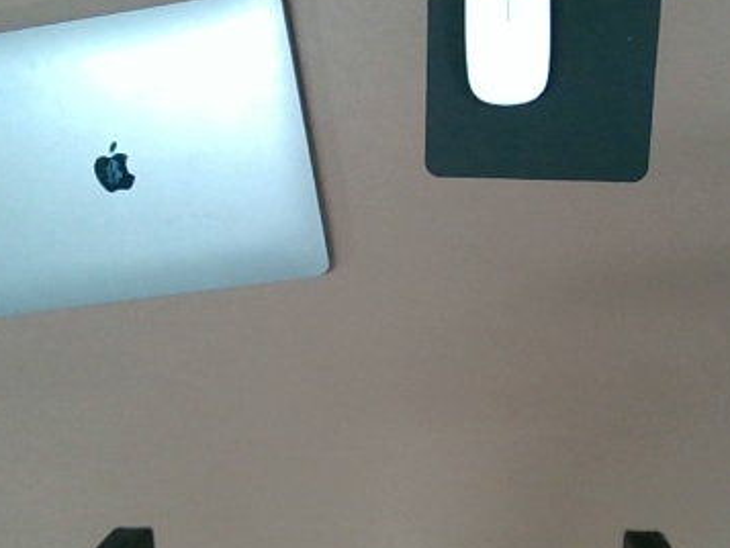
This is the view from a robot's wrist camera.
Q: Checking: how far is the surface at (109, 193) from my camera right now?
A: Roughly 62.6 centimetres
Q: What's the distance to the surface at (585, 209) from the camera position?
A: Roughly 58.1 centimetres
Q: Please report the distance between the lens and the surface at (221, 336).
A: Roughly 64.8 centimetres
Q: What's the depth to the surface at (101, 409)?
A: Roughly 68.1 centimetres
Q: I'd like the distance from the camera to the surface at (686, 438).
A: Roughly 61.2 centimetres
Q: I need to know: is the surface at (199, 15) over 40 centimetres from the camera? (yes/no)
A: Yes
